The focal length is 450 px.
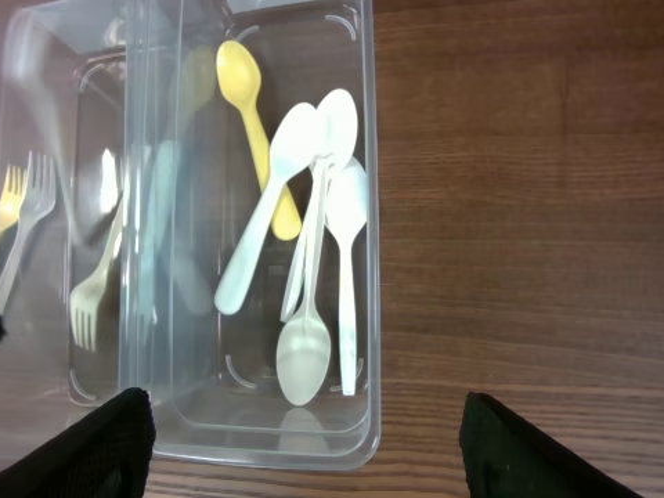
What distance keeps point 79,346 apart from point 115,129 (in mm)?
180

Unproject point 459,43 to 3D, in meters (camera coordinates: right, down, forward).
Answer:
(0.092, -0.148, 0.327)

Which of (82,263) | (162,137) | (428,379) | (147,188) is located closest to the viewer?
(147,188)

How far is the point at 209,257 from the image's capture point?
337mm

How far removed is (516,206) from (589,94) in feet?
0.295

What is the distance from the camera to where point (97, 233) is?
1.166ft

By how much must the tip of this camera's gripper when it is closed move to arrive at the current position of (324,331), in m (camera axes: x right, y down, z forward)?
(0.000, 0.021, 0.207)

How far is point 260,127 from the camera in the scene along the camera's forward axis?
1.097 ft

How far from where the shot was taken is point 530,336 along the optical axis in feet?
0.973

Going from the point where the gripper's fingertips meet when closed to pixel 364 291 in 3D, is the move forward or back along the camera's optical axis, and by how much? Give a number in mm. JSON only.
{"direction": "forward", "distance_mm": 220}

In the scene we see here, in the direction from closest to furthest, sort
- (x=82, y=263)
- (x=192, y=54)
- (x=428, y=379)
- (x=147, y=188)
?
1. (x=147, y=188)
2. (x=428, y=379)
3. (x=192, y=54)
4. (x=82, y=263)

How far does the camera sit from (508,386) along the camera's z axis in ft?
0.968

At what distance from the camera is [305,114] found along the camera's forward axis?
31.2 centimetres

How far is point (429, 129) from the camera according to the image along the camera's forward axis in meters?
0.323

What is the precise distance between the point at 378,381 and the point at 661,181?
22.2 cm

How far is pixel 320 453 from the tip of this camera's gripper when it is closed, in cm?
13.1

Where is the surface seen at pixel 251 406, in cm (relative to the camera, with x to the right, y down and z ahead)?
(-5.7, 11.1, 31.4)

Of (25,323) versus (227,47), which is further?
(25,323)

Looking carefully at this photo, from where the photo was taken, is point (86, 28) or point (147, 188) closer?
point (147, 188)

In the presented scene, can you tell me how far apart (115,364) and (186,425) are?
110mm

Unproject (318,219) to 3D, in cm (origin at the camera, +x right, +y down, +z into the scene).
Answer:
(-1.0, -2.1, 31.3)

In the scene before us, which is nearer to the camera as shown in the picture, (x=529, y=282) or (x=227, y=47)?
(x=529, y=282)

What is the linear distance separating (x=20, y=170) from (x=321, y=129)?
0.274m

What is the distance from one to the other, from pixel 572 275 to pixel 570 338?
1.56 inches

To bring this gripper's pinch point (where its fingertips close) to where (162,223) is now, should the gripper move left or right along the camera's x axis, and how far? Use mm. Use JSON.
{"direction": "left", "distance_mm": 102}

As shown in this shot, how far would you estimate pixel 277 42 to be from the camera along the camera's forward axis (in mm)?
350

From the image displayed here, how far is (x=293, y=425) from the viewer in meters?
0.300
